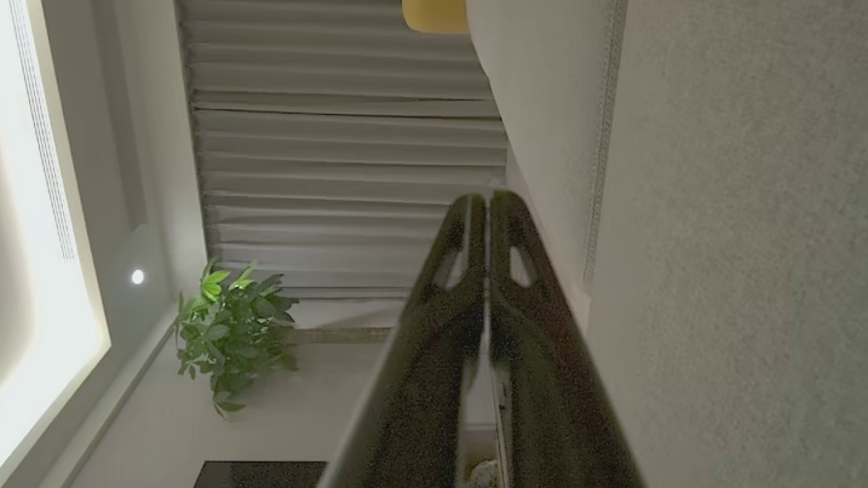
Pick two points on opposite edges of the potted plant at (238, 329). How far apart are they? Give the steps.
Physical size ~ 77.4 cm
Opposite edges: (180, 372), (285, 296)
Size in pixels = sqrt((285 - 180)**2 + (372 - 296)**2) = 130 px
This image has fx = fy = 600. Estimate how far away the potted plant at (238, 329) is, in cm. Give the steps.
Depth = focal length * physical size / size in pixels = 600 * 77.4 / 130 = 357.2 cm
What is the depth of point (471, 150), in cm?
402.2
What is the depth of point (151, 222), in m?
4.00
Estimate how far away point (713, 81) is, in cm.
24.2
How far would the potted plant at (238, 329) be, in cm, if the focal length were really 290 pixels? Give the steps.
Depth = focal length * physical size / size in pixels = 290 * 77.4 / 130 = 172.7 cm
